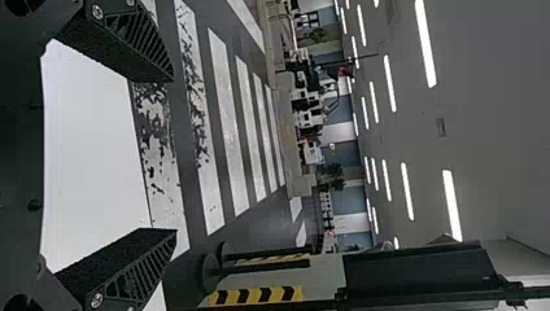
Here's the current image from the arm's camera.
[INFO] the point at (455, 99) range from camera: 325.1 centimetres.
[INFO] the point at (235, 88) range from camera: 398.2 centimetres.
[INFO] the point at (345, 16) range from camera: 1129.3 centimetres.
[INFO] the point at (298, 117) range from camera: 928.8 centimetres.
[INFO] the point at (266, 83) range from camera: 621.7 centimetres.
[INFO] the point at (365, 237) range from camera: 1407.8 centimetres.
